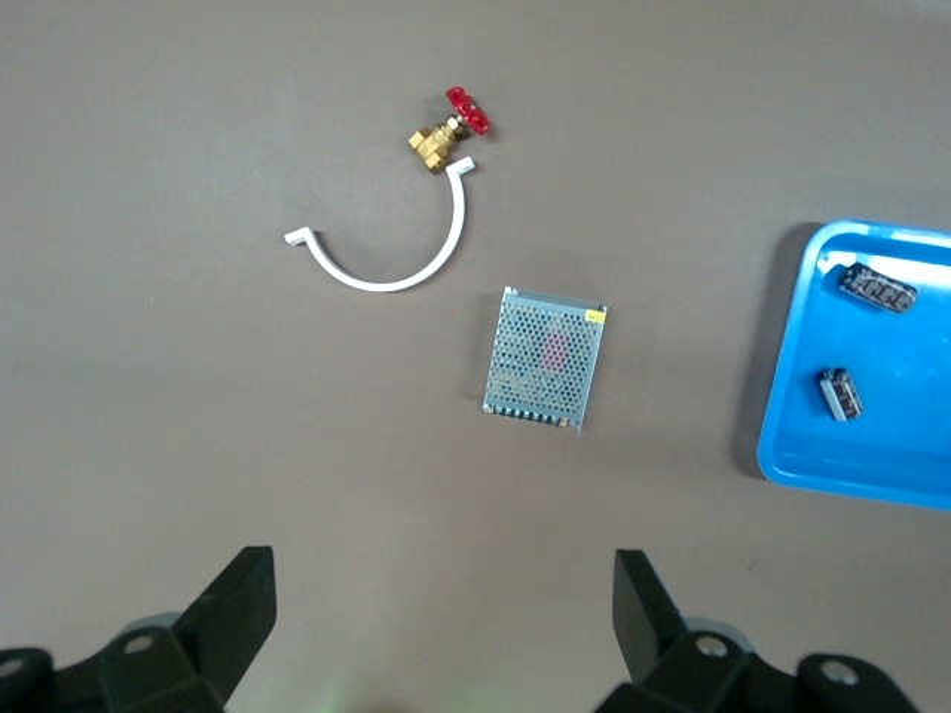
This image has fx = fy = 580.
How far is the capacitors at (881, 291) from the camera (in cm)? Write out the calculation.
True size: about 6.8 cm
Endpoints: (841, 273), (911, 304)
Size in pixels = sqrt((911 - 841)^2 + (304 - 273)^2) = 77 px
Distance = focal length * true size / size in pixels = 580 * 6.8 / 77 = 51.2 cm
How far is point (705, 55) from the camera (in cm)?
54.0
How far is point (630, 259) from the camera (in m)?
0.574
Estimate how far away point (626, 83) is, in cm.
54.7
